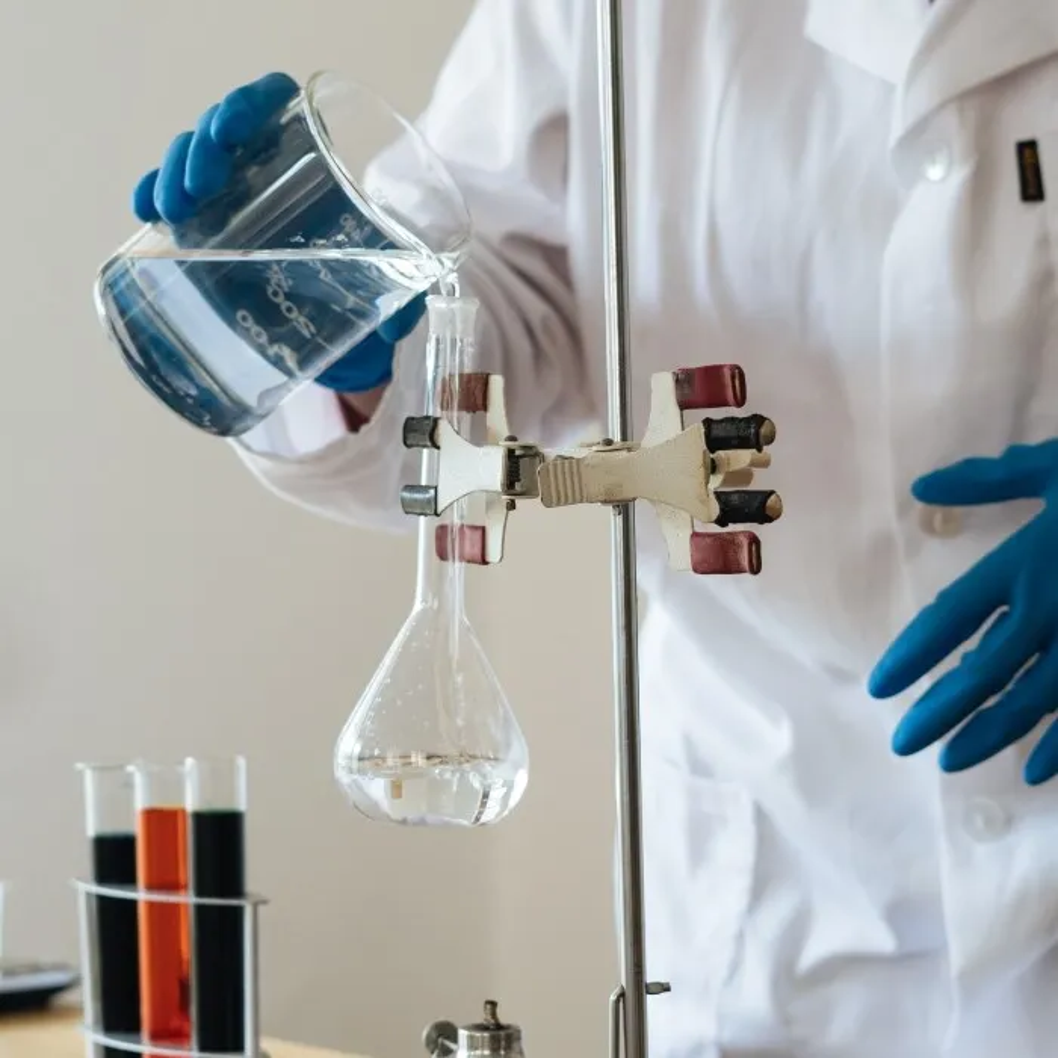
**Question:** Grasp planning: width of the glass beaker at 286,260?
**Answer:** 10.0cm

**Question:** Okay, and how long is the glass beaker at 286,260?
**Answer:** 14.8cm

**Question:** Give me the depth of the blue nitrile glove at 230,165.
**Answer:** 101.8cm

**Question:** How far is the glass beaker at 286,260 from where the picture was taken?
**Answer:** 98.6cm

